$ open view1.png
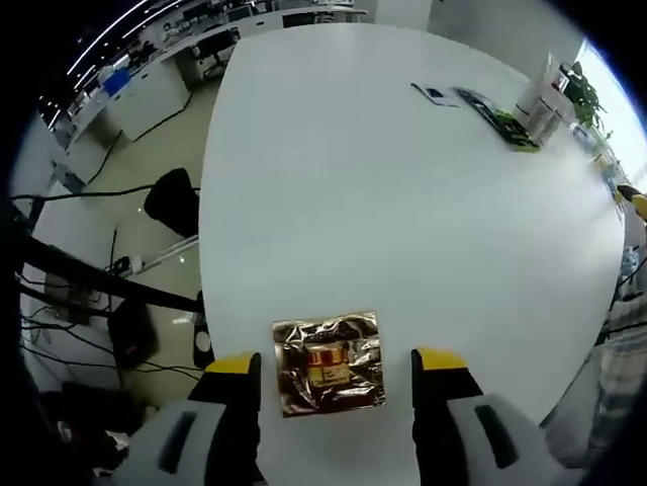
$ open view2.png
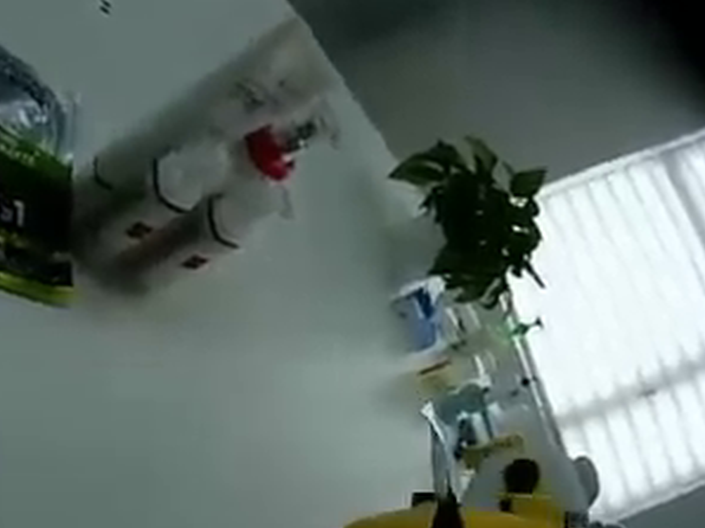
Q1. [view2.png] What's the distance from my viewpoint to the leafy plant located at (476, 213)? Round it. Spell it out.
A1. One hundred centimetres.

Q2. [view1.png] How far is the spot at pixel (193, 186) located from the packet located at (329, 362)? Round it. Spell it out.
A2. One hundred thirty-five centimetres.

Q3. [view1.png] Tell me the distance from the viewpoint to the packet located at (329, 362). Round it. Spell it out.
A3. Twelve centimetres.

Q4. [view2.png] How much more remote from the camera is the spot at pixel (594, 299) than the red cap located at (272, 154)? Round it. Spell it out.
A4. One hundred ninety-one centimetres.

